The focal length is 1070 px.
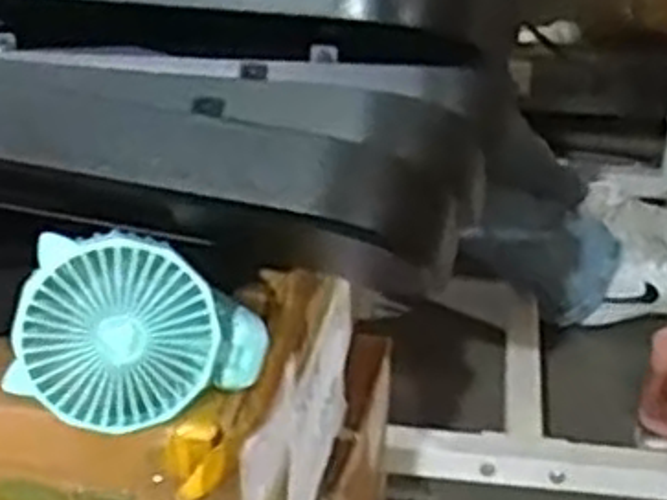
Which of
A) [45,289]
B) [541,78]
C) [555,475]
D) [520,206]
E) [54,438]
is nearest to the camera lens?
[45,289]

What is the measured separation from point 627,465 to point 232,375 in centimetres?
78.2

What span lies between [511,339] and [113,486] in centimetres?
93.7

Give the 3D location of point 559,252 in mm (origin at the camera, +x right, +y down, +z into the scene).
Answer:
(328, 4, 1561)

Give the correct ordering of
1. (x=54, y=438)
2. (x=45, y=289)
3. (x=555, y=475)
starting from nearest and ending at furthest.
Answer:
(x=45, y=289) → (x=54, y=438) → (x=555, y=475)

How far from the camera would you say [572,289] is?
1.550 metres

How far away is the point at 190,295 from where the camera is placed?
1.801 feet

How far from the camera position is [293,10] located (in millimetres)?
625

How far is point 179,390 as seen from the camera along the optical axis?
21.96 inches

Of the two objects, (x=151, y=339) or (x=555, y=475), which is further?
(x=555, y=475)

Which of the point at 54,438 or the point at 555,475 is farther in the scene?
the point at 555,475

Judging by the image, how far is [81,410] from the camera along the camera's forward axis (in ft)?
1.789

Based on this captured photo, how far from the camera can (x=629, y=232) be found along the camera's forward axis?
159.6cm

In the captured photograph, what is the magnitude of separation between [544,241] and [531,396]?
292 mm

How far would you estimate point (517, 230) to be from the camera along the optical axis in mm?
1547

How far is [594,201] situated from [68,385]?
1195 millimetres

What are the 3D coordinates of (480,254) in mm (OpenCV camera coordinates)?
(208, 7, 1518)

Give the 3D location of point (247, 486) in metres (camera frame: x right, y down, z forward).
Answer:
(-0.053, 0.146, 0.658)

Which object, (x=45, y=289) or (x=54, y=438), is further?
(x=54, y=438)

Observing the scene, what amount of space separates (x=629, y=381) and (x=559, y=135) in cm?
85.2

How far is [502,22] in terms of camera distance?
71.3cm

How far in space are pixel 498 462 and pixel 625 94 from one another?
3.728ft

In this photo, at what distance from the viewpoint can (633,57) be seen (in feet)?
6.930
